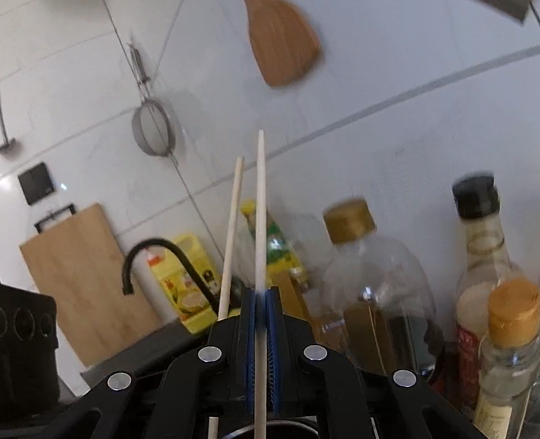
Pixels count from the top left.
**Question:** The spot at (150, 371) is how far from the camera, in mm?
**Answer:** Approx. 616 mm.

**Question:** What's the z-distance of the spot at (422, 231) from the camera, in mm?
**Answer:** Approx. 252 mm.

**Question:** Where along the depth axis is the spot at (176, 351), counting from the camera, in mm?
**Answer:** Approx. 656 mm.

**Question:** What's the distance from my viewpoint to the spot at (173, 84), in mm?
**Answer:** Approx. 526 mm.

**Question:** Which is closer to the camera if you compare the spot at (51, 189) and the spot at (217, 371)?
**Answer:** The spot at (217, 371).

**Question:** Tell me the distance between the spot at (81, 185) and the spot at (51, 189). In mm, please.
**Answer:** Approx. 85 mm.

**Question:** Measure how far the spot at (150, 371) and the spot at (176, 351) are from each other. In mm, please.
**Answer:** Approx. 90 mm.

